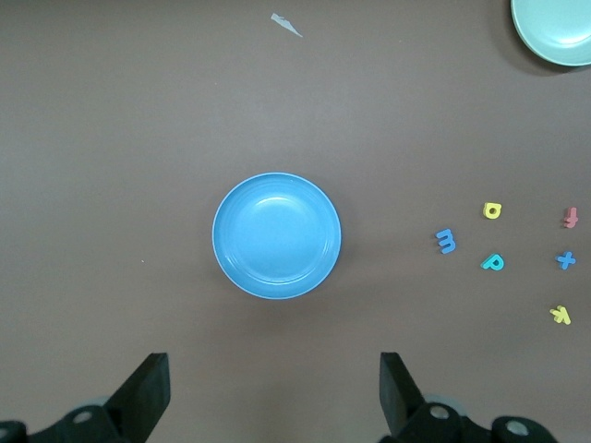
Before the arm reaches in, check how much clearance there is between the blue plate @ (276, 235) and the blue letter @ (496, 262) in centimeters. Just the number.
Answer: 23.5
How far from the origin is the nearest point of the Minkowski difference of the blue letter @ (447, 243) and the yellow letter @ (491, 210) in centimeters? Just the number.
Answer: 6.0
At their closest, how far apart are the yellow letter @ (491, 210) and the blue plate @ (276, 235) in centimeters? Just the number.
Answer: 23.2
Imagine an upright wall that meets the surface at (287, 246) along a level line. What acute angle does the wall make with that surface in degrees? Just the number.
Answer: 89
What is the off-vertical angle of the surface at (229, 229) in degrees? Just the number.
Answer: 67
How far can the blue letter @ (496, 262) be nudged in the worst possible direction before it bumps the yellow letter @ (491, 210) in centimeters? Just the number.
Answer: 5.7
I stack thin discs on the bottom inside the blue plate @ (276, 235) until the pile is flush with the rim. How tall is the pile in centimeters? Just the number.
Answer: 1.8
